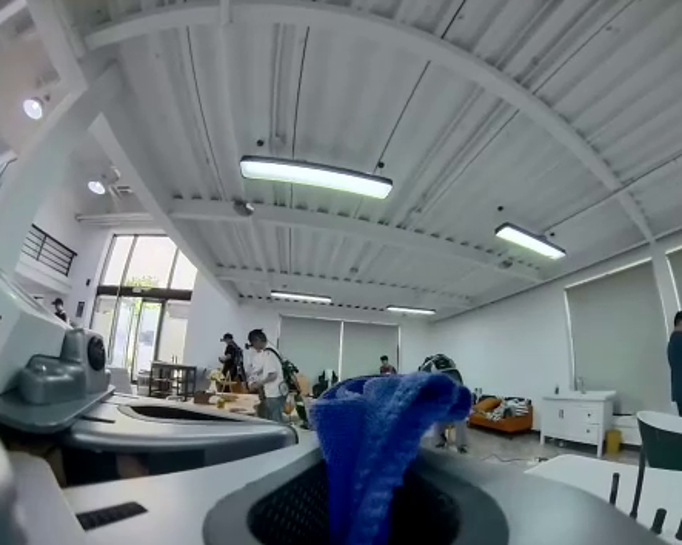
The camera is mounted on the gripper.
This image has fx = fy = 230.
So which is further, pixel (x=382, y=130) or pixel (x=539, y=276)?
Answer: pixel (x=539, y=276)
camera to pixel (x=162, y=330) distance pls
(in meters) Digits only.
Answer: 4.48
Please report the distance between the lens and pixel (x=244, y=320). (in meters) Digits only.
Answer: 4.92
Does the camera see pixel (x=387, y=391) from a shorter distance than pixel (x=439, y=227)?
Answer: Yes
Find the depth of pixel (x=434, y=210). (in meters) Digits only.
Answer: 2.52
